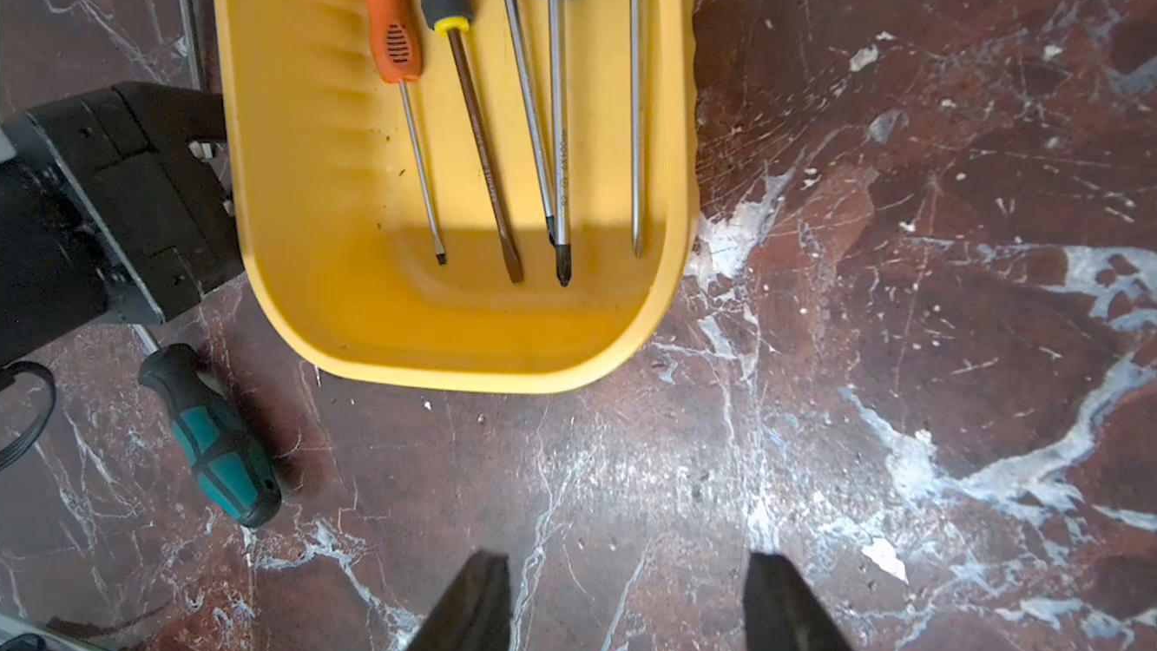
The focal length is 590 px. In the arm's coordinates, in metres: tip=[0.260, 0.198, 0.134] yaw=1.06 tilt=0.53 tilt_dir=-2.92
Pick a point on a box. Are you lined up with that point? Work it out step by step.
Box: at (442, 349)
Going straight down, the gripper lands at: (754, 361)
Error right in the image ≈ -0.097 m
Error up in the image ≈ 0.007 m
Image right, in the arm's axes = (cos(yaw), sin(yaw)) = (cos(1.06), sin(1.06)) = (0.489, 0.872)
Image up, in the arm's axes = (-sin(yaw), cos(yaw)) = (-0.872, 0.489)
Move = error right × image right + error up × image up = -0.097 × (0.489, 0.872) + 0.007 × (-0.872, 0.489) = (-0.054, -0.081) m
Target = tip + move = (0.260, 0.198) + (-0.054, -0.081) = (0.206, 0.117) m
Distance to move = √((-0.054)² + (-0.081)²) = 0.097 m
Lined up (within 0.02 m)? 0.097 ≥ 0.02, so no
